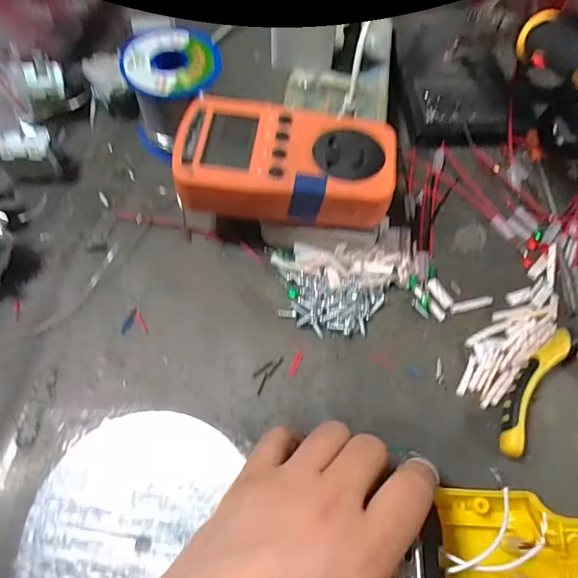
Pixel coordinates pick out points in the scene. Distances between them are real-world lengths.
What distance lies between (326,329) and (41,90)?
10.58 inches

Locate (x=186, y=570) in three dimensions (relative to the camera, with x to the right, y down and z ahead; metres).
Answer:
(-0.037, 0.103, 0.173)

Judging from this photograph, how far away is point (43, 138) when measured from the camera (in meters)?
0.321

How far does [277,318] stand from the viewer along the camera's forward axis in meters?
0.296

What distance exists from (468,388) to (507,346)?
0.127 feet

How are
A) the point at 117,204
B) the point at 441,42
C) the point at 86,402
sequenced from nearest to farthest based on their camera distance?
the point at 86,402 → the point at 117,204 → the point at 441,42

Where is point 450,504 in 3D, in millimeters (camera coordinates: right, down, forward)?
(81, 107, 236)

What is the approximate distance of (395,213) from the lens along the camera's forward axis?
13.23 inches

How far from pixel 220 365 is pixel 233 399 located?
0.87 inches

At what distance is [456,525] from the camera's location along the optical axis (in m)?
0.231

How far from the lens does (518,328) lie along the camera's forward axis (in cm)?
29.8

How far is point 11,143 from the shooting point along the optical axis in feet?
1.034

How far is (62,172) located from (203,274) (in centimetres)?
13.4

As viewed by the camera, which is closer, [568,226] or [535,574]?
[535,574]

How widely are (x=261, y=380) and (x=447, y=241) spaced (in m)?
0.163

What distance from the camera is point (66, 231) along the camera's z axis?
12.60 inches

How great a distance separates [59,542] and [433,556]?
168 mm

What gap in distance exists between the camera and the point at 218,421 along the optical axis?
0.266 meters

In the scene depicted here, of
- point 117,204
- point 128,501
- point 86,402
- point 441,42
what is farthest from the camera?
point 441,42

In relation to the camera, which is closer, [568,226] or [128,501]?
[128,501]

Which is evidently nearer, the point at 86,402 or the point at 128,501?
the point at 128,501

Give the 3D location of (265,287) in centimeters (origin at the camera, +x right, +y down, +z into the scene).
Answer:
(-1.5, -0.1, 30.5)

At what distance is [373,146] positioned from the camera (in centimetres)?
28.0
